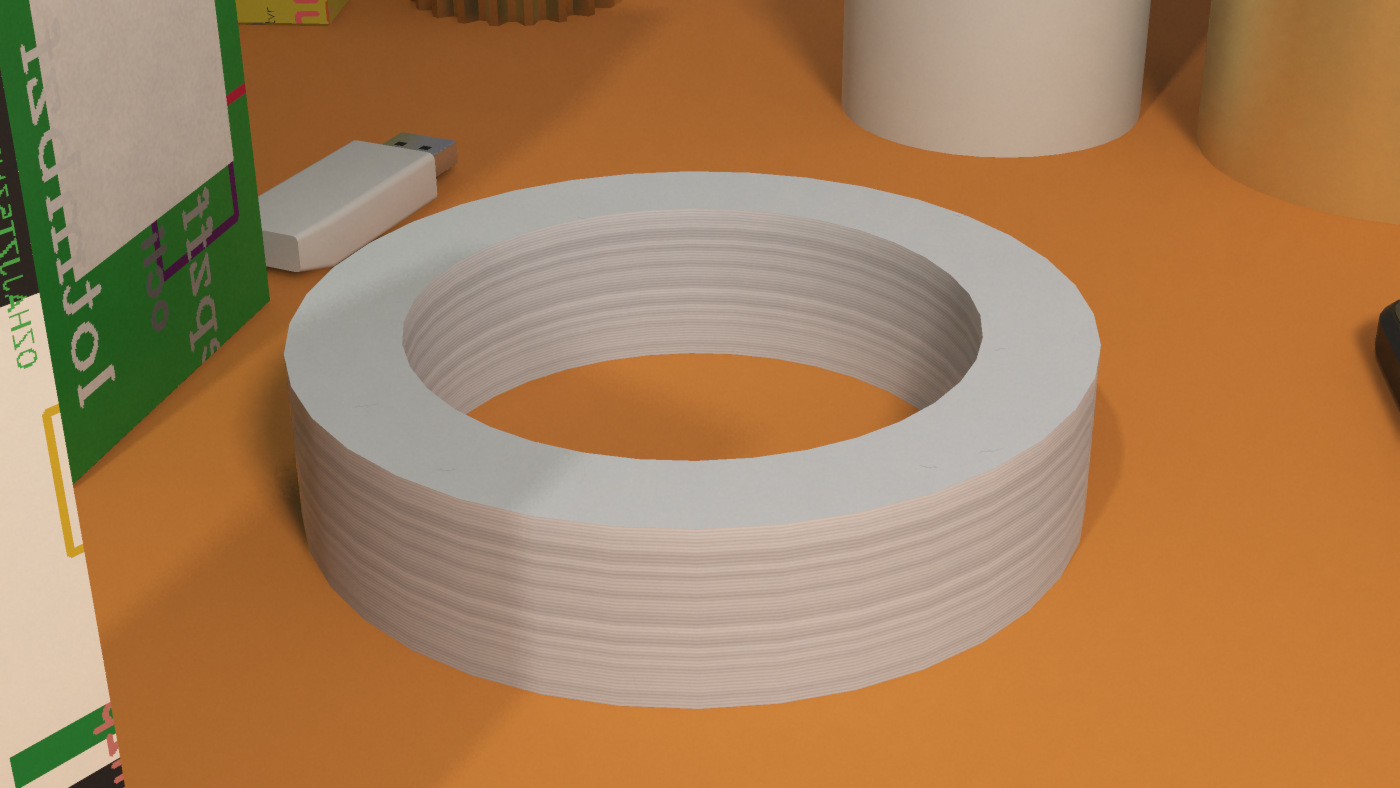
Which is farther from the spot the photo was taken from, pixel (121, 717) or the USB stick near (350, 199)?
the USB stick near (350, 199)
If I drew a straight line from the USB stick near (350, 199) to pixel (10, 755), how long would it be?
20 cm
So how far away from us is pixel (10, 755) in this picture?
16 cm
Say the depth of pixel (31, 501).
15 cm
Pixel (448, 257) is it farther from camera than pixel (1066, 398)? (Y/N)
Y
